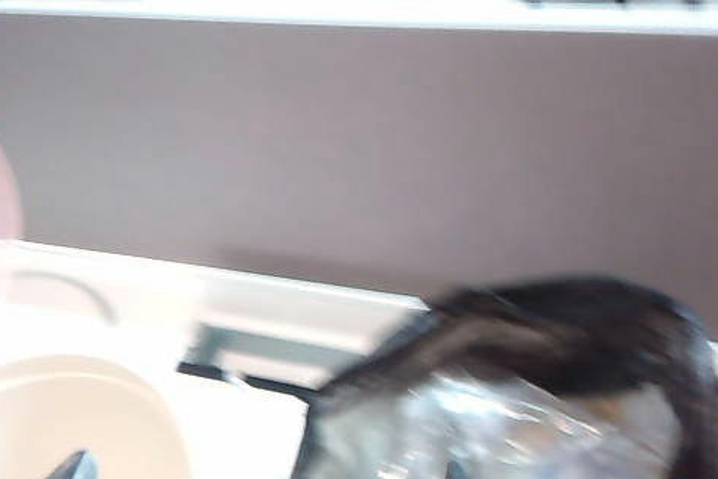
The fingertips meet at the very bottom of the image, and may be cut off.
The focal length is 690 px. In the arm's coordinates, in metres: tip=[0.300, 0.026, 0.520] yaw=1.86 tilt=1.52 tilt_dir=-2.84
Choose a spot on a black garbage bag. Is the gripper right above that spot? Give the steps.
Black garbage bag: pixel (536, 437)
Where the gripper would land: below the image
Gap right in the image: about 0.074 m
Gap up in the image: about 0.156 m
Image right, in the arm's axes = (cos(yaw), sin(yaw)) = (cos(1.86), sin(1.86)) = (-0.285, 0.958)
Image up, in the arm's axes = (-sin(yaw), cos(yaw)) = (-0.958, -0.285)
Move = gap right * image right + gap up * image up = 0.074 * (-0.285, 0.958) + 0.156 * (-0.958, -0.285) = (-0.171, 0.026) m
New position = tip + move = (0.300, 0.026) + (-0.171, 0.026) = (0.129, 0.052) m
Distance to move = sqrt((-0.171)^2 + 0.026^2) = 0.173 m
Lined up (within 0.02 m)? 0.173 >= 0.02, so no
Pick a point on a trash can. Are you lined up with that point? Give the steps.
Trash can: pixel (5, 466)
Where the gripper would land: below the image
Gap right in the image: about -0.255 m
Gap up in the image: about 0.219 m
Image right, in the arm's axes = (cos(yaw), sin(yaw)) = (cos(1.86), sin(1.86)) = (-0.285, 0.958)
Image up, in the arm's axes = (-sin(yaw), cos(yaw)) = (-0.958, -0.285)
Move = gap right * image right + gap up * image up = -0.255 * (-0.285, 0.958) + 0.219 * (-0.958, -0.285) = (-0.137, -0.307) m
New position = tip + move = (0.300, 0.026) + (-0.137, -0.307) = (0.163, -0.281) m
Distance to move = sqrt((-0.137)^2 + (-0.307)^2) = 0.336 m
Lined up (within 0.02 m)? 0.336 >= 0.02, so no
